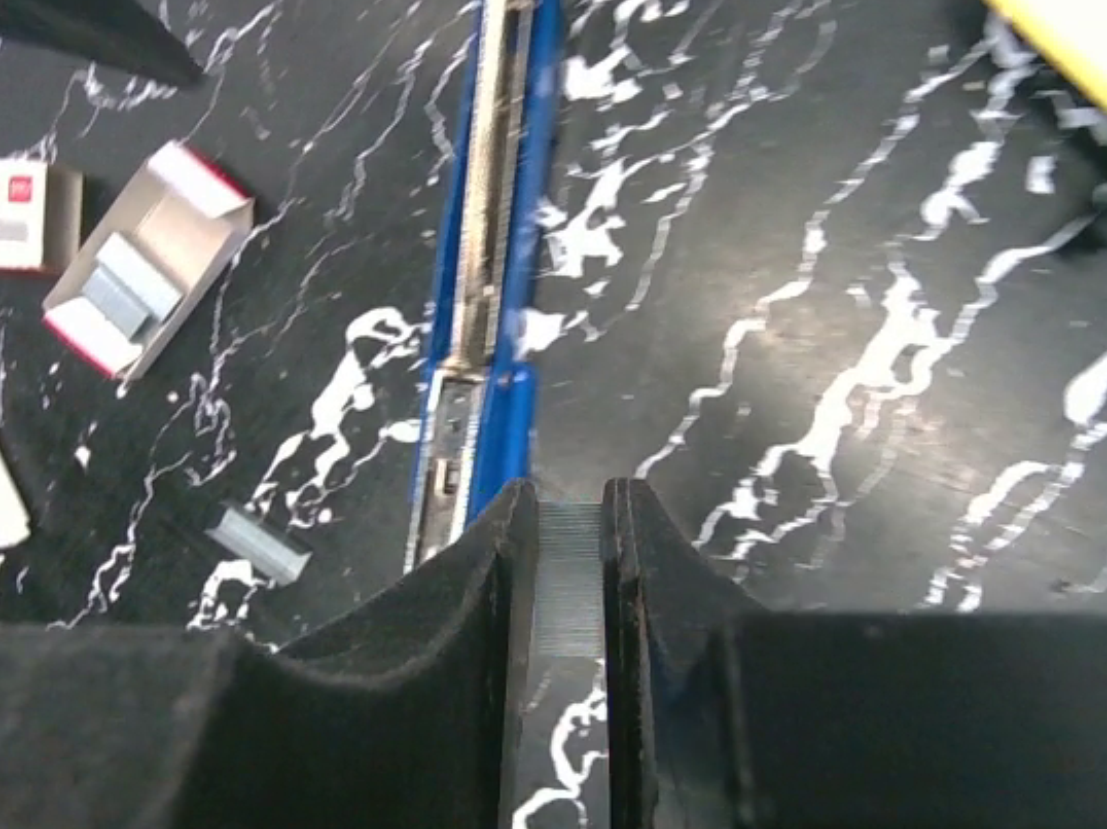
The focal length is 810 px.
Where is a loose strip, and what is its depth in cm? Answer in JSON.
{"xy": [262, 546], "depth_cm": 28.0}
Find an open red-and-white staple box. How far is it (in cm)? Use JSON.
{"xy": [145, 282], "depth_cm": 27.9}
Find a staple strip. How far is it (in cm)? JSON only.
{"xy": [568, 570], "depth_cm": 14.5}
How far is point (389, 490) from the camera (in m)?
0.275
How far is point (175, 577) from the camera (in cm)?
28.9
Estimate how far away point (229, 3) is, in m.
0.283
